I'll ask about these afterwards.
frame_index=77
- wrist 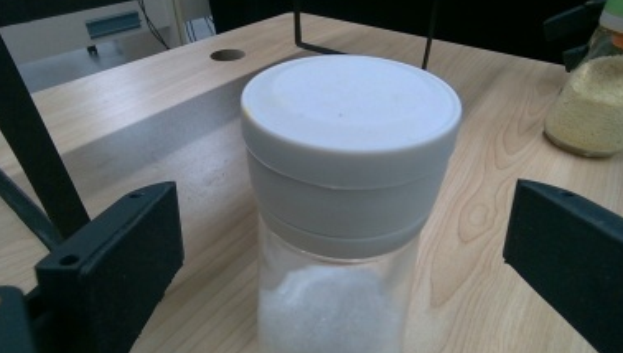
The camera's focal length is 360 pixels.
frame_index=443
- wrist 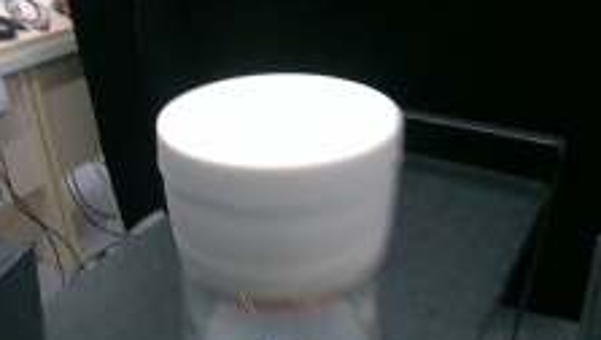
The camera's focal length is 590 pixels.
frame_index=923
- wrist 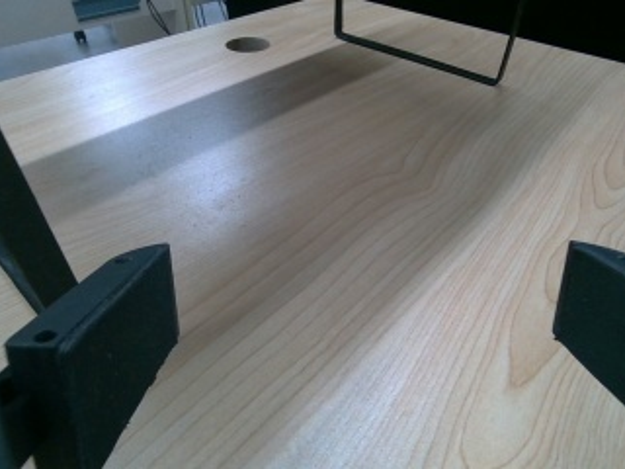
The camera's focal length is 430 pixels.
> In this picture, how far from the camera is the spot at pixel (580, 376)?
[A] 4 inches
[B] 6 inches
B
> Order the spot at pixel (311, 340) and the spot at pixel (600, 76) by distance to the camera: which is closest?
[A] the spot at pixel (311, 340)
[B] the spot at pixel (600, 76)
A
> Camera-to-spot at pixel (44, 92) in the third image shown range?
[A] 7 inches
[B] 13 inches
B
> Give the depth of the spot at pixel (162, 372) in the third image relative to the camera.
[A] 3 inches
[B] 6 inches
B
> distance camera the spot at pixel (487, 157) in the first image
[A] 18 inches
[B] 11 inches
B
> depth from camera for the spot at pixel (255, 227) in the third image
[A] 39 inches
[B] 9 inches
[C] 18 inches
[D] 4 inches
B
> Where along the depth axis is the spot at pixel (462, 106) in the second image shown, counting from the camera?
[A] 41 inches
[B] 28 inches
A
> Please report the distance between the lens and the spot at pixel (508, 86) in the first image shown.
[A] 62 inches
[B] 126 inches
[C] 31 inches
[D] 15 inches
D
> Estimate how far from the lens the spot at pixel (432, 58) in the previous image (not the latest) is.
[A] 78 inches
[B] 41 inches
B
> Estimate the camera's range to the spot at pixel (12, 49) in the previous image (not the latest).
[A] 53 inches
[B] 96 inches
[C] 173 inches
A
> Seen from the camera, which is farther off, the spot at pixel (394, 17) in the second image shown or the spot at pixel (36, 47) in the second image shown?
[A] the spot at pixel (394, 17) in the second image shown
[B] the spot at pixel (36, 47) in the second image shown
B
